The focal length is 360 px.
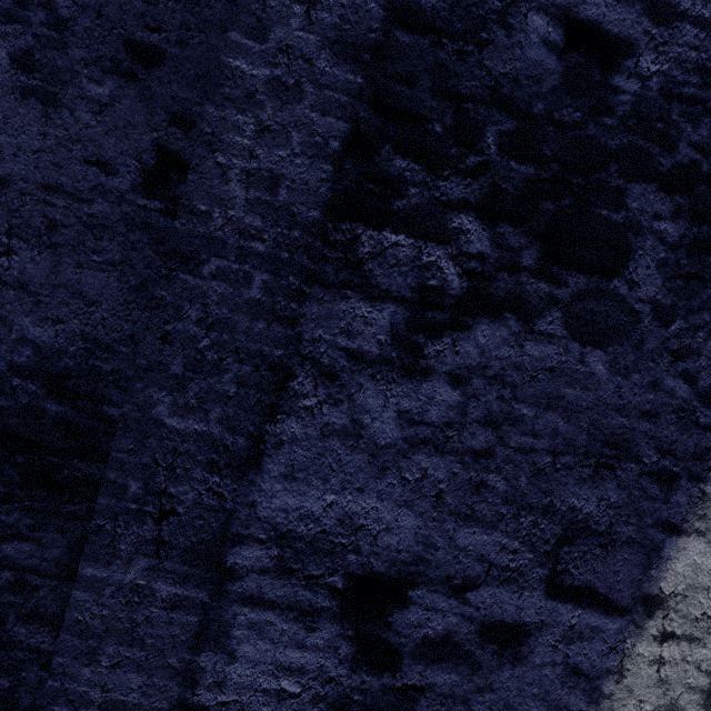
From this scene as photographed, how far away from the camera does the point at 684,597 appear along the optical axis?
126 centimetres

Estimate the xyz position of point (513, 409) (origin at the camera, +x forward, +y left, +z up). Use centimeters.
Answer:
(120, -54, -18)

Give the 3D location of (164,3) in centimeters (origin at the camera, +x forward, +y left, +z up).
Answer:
(175, 94, 173)

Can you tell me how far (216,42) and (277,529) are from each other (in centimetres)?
227

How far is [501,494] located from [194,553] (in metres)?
1.03

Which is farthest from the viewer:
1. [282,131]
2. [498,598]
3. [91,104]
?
[91,104]

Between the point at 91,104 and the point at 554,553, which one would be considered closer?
the point at 554,553

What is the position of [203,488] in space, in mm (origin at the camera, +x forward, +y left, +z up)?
(1151, 491, -430)

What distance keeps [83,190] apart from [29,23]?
80 cm

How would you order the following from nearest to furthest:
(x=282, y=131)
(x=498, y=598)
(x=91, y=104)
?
1. (x=282, y=131)
2. (x=498, y=598)
3. (x=91, y=104)

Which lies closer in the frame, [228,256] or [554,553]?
[228,256]

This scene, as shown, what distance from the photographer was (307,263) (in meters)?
1.15

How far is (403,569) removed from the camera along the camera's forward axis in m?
1.20

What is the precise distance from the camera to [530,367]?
120cm

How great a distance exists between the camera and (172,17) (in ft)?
5.76

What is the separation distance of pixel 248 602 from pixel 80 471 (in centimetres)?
131

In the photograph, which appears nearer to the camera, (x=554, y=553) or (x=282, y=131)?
(x=282, y=131)

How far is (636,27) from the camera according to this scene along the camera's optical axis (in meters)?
1.19

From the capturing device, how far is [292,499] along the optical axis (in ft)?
3.84

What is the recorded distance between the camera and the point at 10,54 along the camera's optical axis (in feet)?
5.59

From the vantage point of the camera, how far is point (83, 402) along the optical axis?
184 centimetres

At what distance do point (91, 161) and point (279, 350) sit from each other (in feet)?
5.10

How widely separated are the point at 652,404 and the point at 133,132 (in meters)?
2.55
